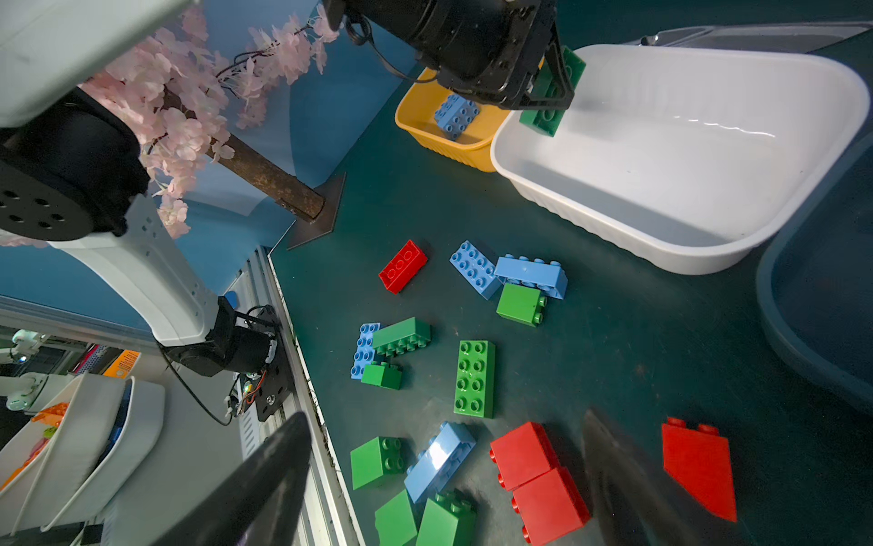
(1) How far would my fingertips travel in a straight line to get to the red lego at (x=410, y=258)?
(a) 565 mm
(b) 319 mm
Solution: b
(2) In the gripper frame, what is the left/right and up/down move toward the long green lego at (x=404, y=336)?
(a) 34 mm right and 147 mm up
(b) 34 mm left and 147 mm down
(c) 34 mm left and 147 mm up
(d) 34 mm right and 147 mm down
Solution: b
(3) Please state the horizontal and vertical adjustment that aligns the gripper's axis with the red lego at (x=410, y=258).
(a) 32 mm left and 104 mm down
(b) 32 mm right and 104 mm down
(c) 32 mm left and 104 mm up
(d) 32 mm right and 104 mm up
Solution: a
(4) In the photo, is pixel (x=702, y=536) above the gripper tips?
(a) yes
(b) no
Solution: b
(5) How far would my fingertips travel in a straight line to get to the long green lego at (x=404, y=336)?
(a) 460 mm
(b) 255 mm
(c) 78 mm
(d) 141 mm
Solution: b
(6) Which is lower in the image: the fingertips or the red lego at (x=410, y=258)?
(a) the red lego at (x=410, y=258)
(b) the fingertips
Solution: b
